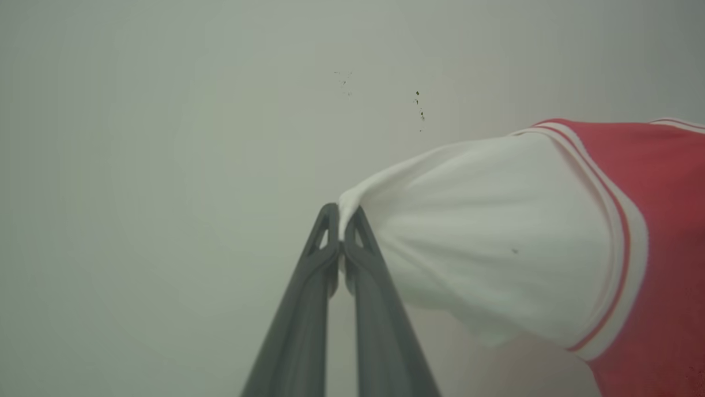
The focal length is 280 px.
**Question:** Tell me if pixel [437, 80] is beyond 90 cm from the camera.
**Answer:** No.

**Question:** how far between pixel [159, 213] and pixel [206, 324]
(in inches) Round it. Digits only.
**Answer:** 6

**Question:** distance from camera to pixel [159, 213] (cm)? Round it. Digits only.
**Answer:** 34

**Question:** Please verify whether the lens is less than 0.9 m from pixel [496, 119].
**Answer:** Yes.

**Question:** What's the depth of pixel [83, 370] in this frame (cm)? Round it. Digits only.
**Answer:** 34

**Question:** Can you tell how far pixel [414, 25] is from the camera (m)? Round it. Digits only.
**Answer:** 0.36

